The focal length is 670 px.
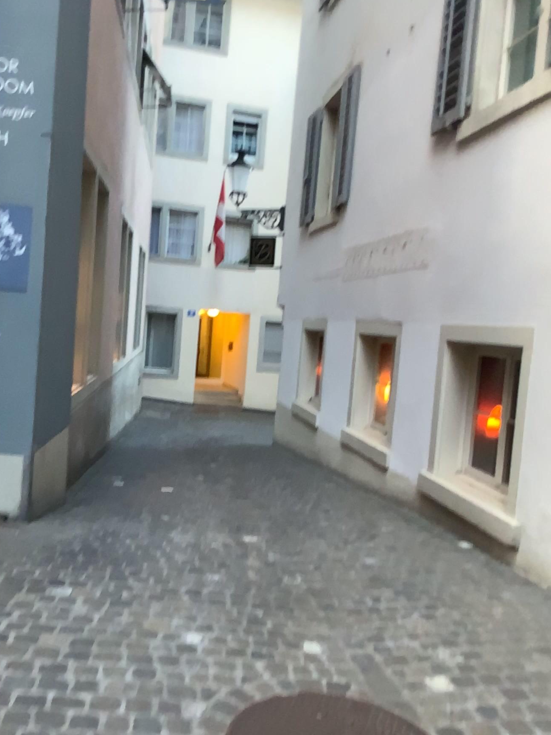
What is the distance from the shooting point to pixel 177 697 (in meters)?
2.24

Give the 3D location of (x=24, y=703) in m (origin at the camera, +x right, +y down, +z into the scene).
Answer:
(-0.78, 1.04, 2.09)

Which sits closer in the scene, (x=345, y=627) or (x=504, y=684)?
(x=504, y=684)

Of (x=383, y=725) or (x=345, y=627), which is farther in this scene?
(x=345, y=627)

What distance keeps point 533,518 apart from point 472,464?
1048mm

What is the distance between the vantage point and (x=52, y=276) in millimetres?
4162

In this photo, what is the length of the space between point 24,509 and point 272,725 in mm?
2420

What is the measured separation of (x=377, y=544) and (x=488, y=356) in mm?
1584

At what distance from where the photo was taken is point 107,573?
10.6 feet

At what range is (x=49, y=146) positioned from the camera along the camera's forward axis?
13.2 feet

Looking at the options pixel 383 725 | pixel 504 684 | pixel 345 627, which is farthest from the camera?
pixel 345 627

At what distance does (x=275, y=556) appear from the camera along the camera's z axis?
387 cm

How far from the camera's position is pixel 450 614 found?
10.5 feet

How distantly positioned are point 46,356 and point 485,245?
118 inches

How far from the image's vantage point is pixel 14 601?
2781mm

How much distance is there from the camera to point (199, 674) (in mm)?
2408

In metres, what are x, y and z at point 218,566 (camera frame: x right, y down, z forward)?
(-0.30, 1.05, 3.57)

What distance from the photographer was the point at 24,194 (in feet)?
13.2

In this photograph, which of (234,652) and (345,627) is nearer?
(234,652)

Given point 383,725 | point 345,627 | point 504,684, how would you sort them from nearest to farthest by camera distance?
point 383,725 → point 504,684 → point 345,627

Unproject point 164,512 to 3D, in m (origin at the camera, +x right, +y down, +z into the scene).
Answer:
(-0.75, 0.98, 4.54)

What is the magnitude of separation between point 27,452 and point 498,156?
142 inches

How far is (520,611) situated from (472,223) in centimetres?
274
